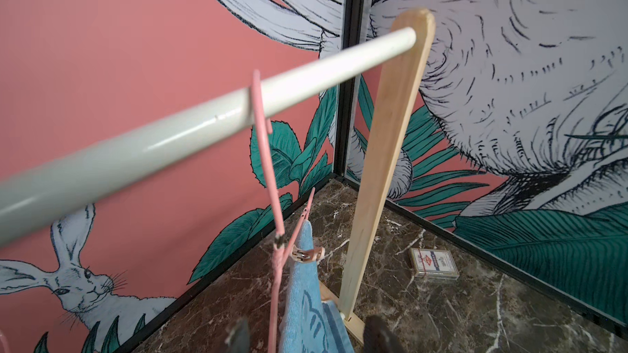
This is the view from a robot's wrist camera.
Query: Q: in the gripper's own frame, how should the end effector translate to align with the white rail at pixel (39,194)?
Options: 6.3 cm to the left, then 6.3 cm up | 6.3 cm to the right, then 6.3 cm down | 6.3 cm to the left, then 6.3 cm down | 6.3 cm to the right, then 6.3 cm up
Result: 6.3 cm to the left, then 6.3 cm up
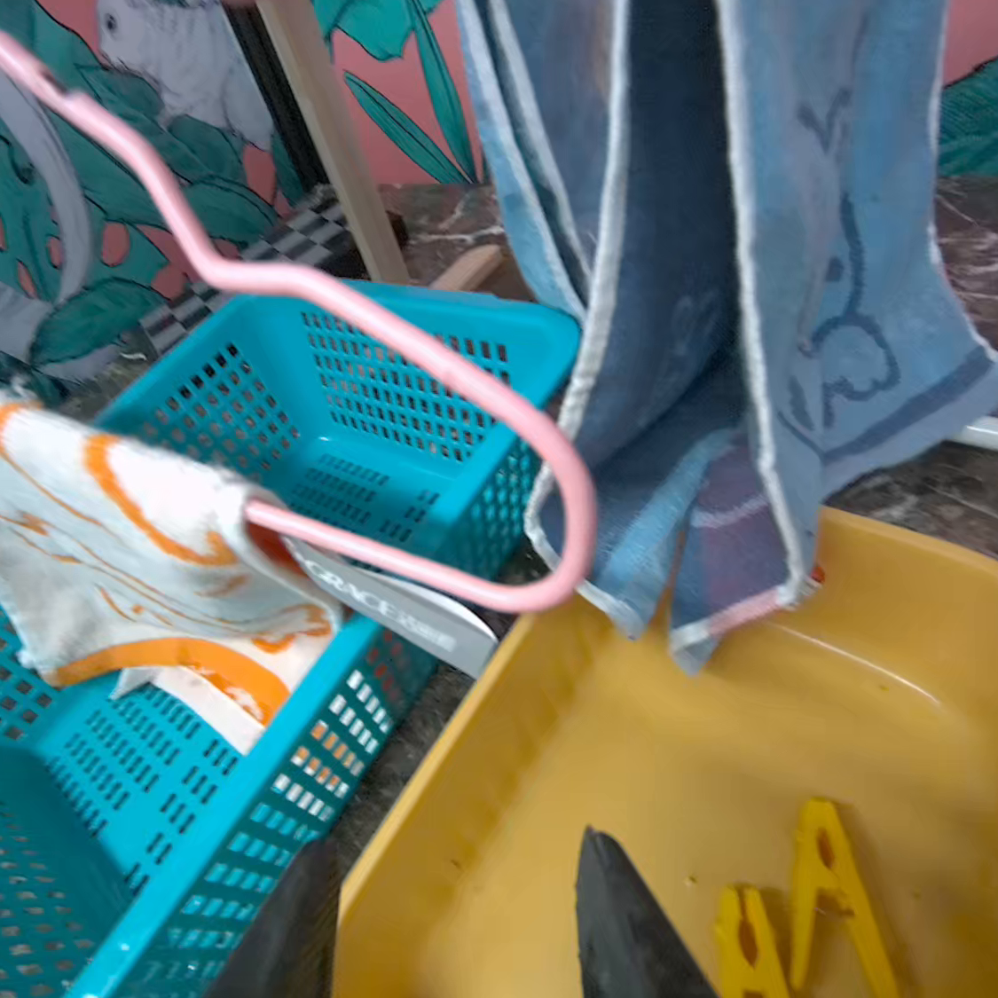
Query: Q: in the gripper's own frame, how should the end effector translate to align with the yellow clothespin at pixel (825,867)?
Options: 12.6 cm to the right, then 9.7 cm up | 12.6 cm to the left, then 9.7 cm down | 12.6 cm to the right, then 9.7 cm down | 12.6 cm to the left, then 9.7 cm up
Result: 12.6 cm to the right, then 9.7 cm down
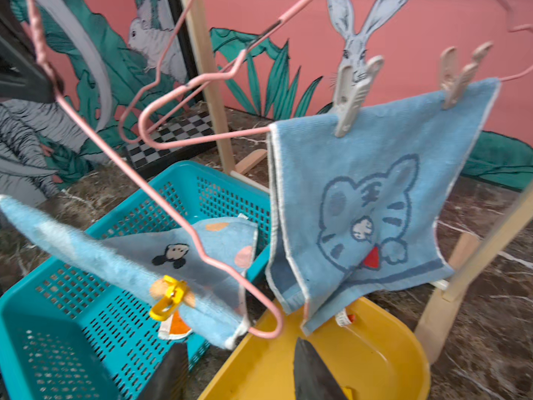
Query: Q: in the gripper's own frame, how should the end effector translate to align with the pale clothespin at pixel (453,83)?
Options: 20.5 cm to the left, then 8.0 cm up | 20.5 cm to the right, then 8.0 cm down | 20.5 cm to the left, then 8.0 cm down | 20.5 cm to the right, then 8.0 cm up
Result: 20.5 cm to the right, then 8.0 cm up
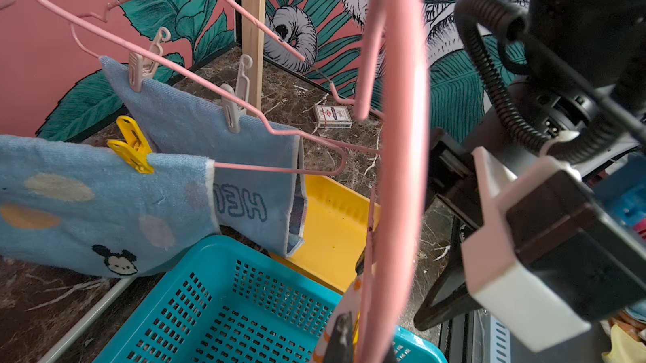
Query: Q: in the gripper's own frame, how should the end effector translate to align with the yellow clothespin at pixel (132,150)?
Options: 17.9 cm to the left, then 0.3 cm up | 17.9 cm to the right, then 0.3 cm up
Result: 17.9 cm to the left, then 0.3 cm up
